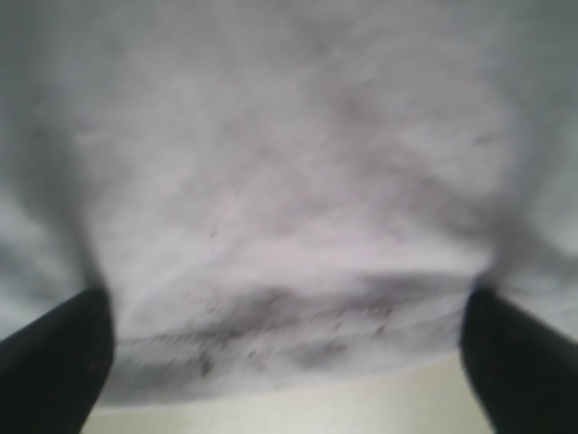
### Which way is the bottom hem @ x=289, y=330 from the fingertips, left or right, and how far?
0.1 cm right.

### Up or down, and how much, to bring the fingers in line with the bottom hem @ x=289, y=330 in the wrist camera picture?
0.4 cm down.

